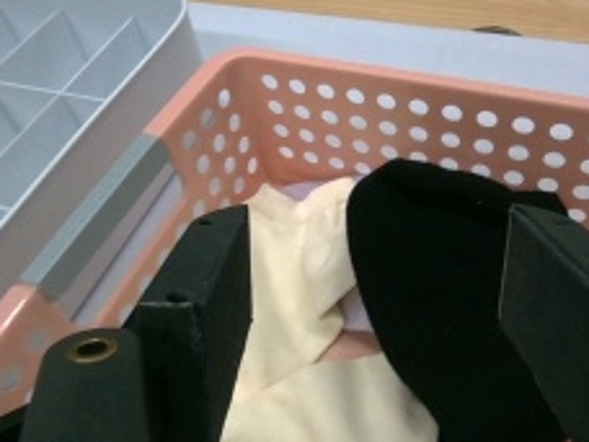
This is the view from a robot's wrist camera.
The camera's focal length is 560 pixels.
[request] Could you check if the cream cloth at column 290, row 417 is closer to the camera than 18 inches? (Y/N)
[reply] Y
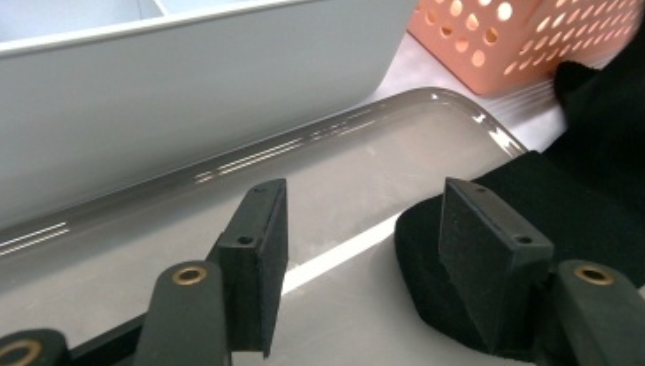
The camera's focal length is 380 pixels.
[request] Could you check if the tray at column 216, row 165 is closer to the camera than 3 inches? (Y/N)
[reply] N
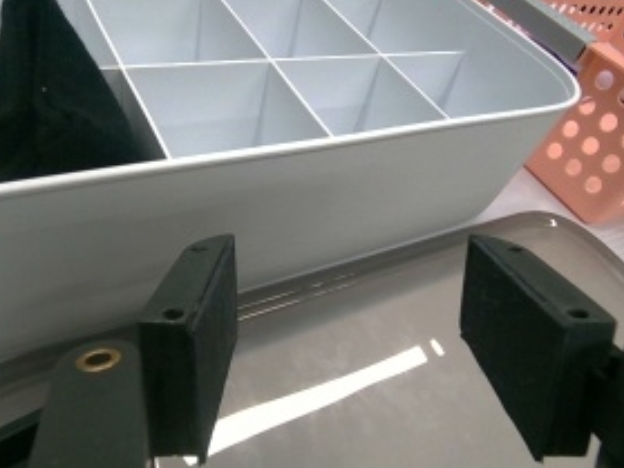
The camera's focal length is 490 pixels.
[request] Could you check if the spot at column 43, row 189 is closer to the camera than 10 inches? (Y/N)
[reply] Y
